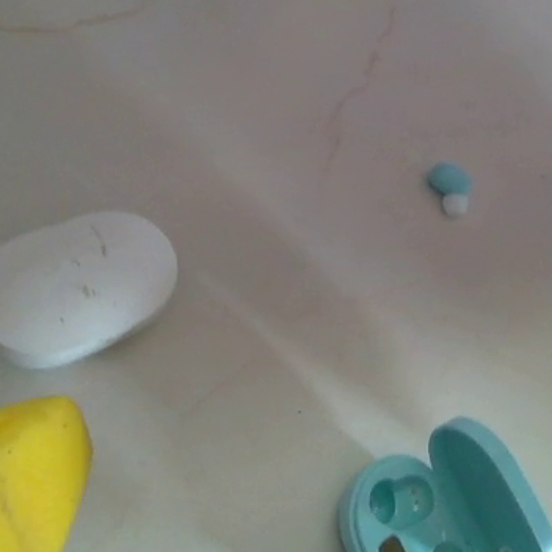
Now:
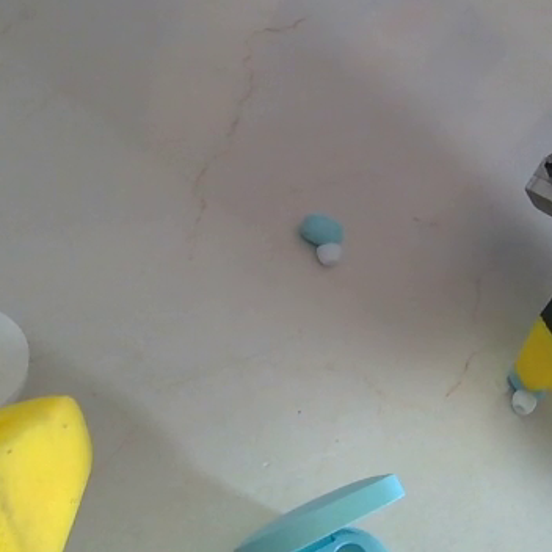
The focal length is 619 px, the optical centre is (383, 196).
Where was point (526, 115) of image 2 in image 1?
out of view
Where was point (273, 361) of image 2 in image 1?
[392, 304]
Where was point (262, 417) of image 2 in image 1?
[378, 358]
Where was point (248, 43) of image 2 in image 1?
out of view
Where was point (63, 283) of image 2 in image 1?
[205, 202]
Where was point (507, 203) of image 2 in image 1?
out of view
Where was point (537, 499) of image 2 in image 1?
out of view
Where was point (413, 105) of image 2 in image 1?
[550, 58]
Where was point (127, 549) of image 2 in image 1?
[249, 461]
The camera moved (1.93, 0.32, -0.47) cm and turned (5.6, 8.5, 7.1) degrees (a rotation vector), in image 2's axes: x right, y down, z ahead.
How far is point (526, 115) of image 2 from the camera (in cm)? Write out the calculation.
Same point in image 1: out of view, so can't triangulate
Depth by eye ≈ 52.4 cm
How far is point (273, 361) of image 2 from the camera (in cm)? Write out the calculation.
Same point in image 1: (392, 304)
Lens distortion: small
Corrected for the turn = (392, 304) rotated by (-5.6, -8.5, -7.1) degrees = (317, 372)
Parallax in x = 317 − 273 = 44 px
Pixels from centre = 317 − 383 = -66 px
Depth = (focal length × move right − pixels from centre × move ahead) ÷ parallax = (619 × 1.93 − (-66) × (-0.47)) ÷ 44 = (1194.67 − 31.02) ÷ 44 = 1163.65 ÷ 44 = 26.4 cm
